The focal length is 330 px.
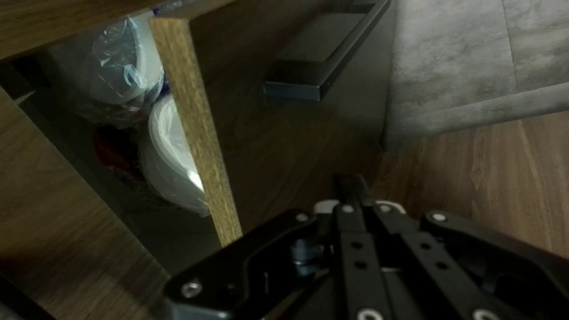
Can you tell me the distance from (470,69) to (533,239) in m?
0.426

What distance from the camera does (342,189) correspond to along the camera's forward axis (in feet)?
0.484

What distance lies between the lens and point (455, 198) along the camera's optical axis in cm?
55.1

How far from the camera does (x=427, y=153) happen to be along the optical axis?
696 mm

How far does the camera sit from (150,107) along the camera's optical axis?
390mm

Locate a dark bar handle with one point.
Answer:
(311, 79)

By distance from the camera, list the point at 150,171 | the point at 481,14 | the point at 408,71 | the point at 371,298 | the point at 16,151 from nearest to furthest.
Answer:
the point at 371,298 → the point at 16,151 → the point at 150,171 → the point at 481,14 → the point at 408,71

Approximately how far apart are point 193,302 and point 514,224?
50.6 cm

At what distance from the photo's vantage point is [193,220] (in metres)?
0.699

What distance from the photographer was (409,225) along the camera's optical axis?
0.117 meters

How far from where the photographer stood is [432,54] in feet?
2.370

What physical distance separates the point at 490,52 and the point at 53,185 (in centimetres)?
77.2

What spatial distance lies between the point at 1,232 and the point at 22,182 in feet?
0.101

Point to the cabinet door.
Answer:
[276,151]

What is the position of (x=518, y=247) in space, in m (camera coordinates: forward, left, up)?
(0.103, -0.073, -0.027)

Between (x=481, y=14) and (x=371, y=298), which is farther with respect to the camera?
(x=481, y=14)

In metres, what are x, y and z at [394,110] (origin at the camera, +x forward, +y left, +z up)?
(0.840, -0.279, 0.132)

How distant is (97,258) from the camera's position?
0.233 meters

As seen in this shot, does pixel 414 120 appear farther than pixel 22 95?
Yes
